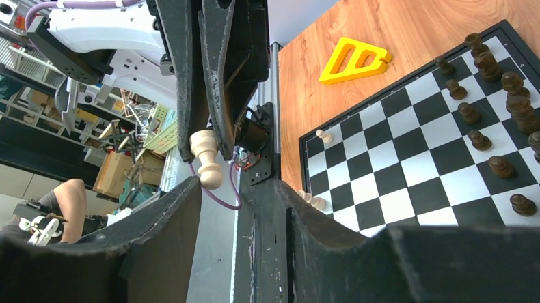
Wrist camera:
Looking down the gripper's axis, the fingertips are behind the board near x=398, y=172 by 127mm.
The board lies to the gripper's right.
